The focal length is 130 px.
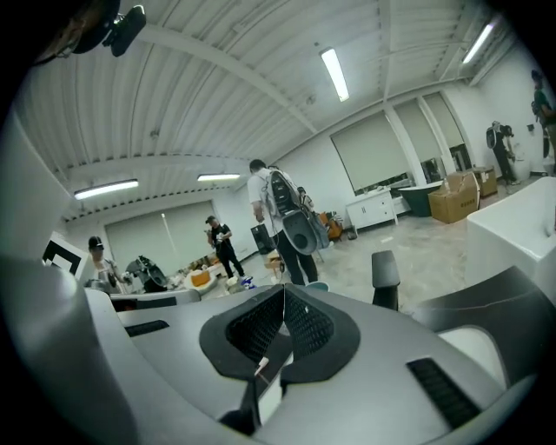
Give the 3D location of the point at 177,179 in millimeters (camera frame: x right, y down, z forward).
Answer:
(-2716, -1080, 2704)

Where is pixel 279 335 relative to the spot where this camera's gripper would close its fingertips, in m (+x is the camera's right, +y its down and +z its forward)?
(-0.009, 0.281, 0.210)

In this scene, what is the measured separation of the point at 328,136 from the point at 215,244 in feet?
12.608

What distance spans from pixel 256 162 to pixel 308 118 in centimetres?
222.0

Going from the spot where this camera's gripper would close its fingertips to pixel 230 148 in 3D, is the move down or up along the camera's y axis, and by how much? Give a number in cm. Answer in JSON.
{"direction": "up", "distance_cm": 170.6}

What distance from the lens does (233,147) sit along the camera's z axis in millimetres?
2591

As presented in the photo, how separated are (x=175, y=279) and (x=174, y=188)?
8.309ft

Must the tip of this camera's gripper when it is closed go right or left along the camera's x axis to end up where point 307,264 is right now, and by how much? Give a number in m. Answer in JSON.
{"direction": "right", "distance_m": 0.272}

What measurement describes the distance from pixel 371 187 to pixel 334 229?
147.4 cm

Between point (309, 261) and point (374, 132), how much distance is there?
3410 mm

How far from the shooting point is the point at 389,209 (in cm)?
230.1

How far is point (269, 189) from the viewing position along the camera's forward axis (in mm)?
1269

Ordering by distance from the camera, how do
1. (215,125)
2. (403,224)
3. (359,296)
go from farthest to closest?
(403,224) > (215,125) > (359,296)

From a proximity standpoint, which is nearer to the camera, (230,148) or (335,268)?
(335,268)

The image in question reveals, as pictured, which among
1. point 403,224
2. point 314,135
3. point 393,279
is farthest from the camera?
point 314,135

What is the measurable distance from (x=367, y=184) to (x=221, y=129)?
11.161 ft

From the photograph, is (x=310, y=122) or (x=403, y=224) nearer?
(x=403, y=224)

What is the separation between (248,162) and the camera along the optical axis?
11.436 feet

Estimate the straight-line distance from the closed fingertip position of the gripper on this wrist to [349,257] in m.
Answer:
2.265

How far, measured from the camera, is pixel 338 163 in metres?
3.112

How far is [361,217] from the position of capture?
103.75 inches

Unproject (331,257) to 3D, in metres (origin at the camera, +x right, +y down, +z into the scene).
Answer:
(0.865, 0.662, 2.311)

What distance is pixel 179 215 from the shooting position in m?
3.455

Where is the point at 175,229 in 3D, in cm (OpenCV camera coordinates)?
(-330.0, 23.8, 327.6)

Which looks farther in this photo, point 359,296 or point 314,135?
point 314,135

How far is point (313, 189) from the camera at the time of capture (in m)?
3.590

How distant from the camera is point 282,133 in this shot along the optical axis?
9.223ft
